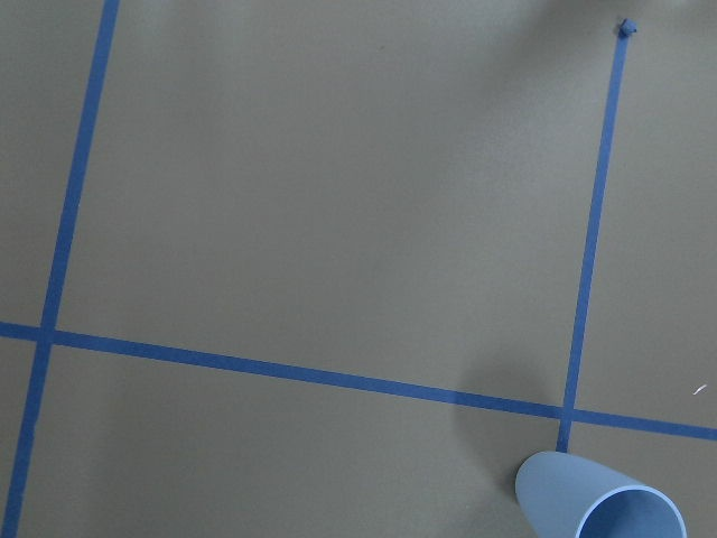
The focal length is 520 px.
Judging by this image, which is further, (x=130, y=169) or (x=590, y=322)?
(x=590, y=322)

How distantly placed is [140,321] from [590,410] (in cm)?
36.1

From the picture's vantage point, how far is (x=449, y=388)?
41.0cm

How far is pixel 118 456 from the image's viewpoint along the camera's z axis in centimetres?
37.0

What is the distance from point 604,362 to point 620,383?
23 millimetres

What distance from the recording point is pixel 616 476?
1.122ft

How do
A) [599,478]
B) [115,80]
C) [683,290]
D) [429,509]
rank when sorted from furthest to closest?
[683,290]
[429,509]
[115,80]
[599,478]

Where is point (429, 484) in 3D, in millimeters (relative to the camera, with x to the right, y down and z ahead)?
(55, 166, 406)

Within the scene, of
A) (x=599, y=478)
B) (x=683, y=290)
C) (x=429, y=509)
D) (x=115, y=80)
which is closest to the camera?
(x=599, y=478)

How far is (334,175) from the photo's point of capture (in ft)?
1.30

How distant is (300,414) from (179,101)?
0.810 feet

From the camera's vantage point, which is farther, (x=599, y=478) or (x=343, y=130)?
(x=343, y=130)

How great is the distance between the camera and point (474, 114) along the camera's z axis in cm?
41.6

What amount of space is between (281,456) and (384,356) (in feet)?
0.35

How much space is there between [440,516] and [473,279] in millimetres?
187

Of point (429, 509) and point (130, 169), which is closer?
point (130, 169)

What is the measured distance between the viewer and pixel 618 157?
1.431 feet

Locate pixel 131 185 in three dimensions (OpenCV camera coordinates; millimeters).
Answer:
(-163, -62, 373)

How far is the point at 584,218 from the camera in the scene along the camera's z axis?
0.43 m

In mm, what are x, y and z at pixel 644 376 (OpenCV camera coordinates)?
(240, 87, 438)

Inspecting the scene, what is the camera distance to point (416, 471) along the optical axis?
40.5cm

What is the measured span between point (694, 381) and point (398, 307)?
269 millimetres

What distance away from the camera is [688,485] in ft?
1.46
